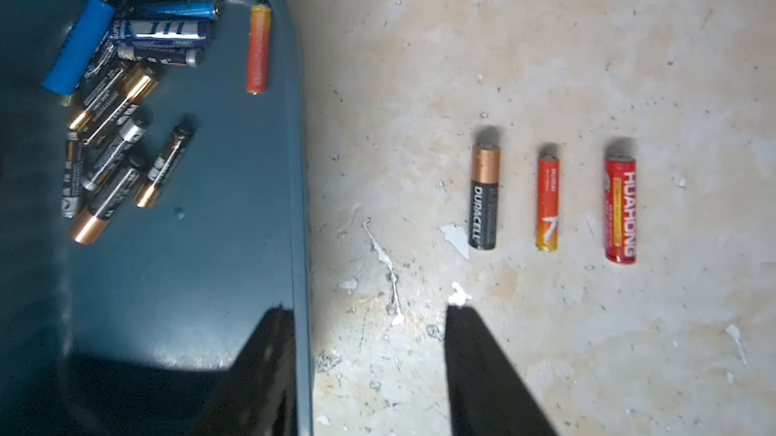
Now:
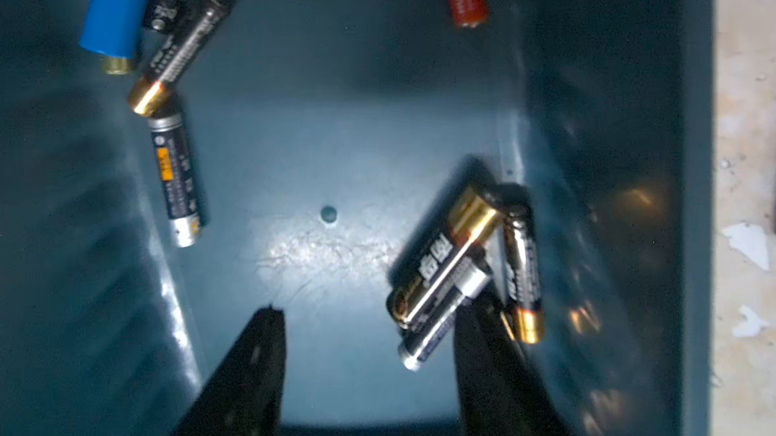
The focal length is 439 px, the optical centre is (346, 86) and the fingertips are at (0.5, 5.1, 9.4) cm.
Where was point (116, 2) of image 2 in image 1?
[69, 64]
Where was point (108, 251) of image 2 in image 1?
[35, 217]
